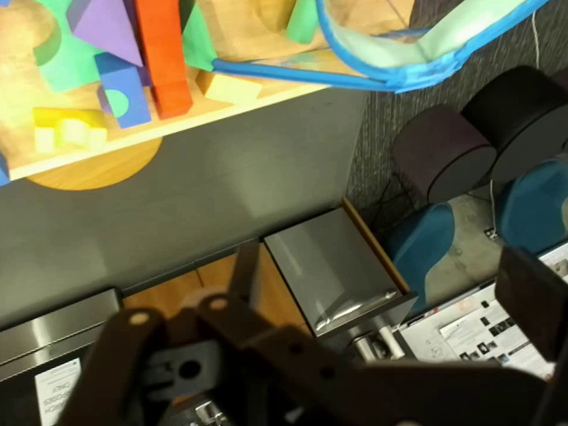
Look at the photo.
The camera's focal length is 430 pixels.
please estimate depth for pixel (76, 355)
216.6 cm
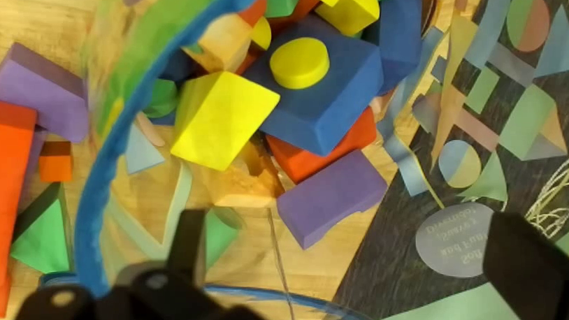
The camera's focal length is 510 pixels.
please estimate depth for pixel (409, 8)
43.3 cm
